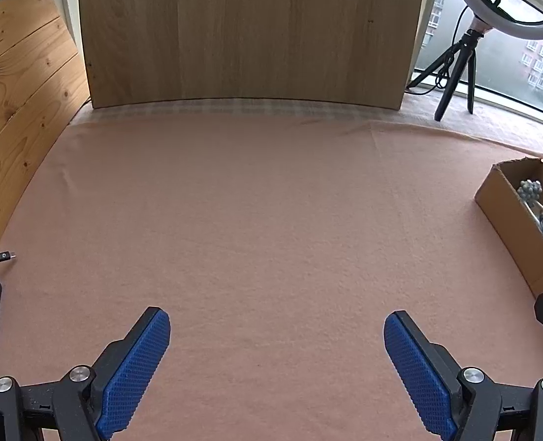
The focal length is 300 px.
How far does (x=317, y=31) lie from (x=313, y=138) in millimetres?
181

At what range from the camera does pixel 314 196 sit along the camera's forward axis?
13.83 inches

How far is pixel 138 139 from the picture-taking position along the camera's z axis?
407mm

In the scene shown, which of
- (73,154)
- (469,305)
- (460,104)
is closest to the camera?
(469,305)

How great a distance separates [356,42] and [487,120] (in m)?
0.38

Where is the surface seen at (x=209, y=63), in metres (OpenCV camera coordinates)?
(-0.100, -0.253, 0.439)

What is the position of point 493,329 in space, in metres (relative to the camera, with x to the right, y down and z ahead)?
(0.240, 0.117, 0.251)

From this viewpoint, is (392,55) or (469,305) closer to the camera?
(469,305)

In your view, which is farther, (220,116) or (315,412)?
(220,116)

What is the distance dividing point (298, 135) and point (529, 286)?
1.242 ft

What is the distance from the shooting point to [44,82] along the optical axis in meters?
0.36

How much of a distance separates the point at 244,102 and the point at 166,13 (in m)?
0.20

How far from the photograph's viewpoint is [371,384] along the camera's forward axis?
0.739ft

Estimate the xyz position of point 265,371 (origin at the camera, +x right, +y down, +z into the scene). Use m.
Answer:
(-0.006, 0.126, 0.232)

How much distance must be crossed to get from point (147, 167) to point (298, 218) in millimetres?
204

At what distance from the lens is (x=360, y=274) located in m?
0.29

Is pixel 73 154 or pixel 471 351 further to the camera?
pixel 73 154

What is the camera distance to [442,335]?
9.88 inches

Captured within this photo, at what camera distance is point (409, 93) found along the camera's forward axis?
0.55m

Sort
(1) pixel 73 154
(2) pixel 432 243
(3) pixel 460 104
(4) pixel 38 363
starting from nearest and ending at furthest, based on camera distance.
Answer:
1. (4) pixel 38 363
2. (2) pixel 432 243
3. (1) pixel 73 154
4. (3) pixel 460 104

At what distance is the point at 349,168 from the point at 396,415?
294mm

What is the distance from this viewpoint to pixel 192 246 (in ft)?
0.99

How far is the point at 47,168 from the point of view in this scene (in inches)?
14.40
